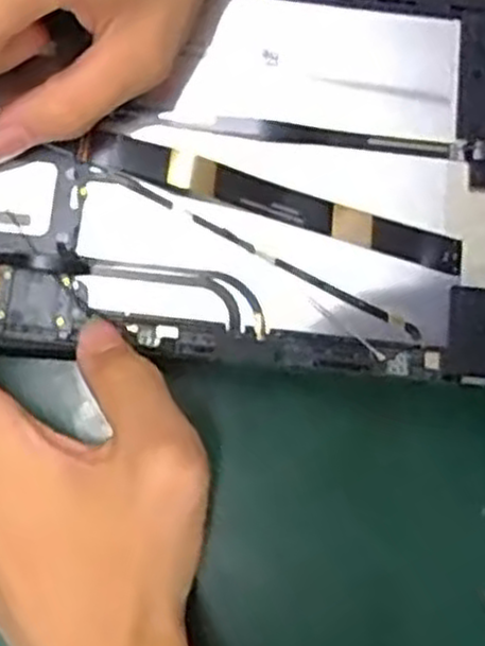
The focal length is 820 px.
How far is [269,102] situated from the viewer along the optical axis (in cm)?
71.1

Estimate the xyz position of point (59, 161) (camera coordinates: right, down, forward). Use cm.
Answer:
(-6.9, -6.1, 30.3)

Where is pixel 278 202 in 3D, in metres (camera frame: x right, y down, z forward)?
(0.013, -0.045, 0.306)

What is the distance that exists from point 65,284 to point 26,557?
0.319ft

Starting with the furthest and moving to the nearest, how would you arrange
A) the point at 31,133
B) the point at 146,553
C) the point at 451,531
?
the point at 451,531 → the point at 31,133 → the point at 146,553

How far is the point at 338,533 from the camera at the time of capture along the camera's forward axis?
12.66 inches

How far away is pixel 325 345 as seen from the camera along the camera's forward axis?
300mm

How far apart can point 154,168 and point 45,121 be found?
0.143 ft

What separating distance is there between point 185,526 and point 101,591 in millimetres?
30

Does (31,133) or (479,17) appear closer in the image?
(31,133)

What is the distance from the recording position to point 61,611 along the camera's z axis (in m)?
0.243

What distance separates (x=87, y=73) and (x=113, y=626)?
0.179 metres

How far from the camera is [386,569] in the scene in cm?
32.2

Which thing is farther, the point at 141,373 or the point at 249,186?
the point at 249,186

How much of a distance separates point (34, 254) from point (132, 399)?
75mm

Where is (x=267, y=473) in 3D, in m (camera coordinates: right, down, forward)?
(0.009, 0.056, 0.317)

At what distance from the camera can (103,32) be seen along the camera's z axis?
280mm

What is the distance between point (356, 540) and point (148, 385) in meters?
0.113

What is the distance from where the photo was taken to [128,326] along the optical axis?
29.5 cm

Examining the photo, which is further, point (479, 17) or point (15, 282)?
point (479, 17)

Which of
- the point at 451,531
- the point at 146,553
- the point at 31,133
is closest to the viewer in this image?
the point at 146,553

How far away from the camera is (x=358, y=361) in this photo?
0.989 feet

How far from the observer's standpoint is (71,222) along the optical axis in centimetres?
30.3
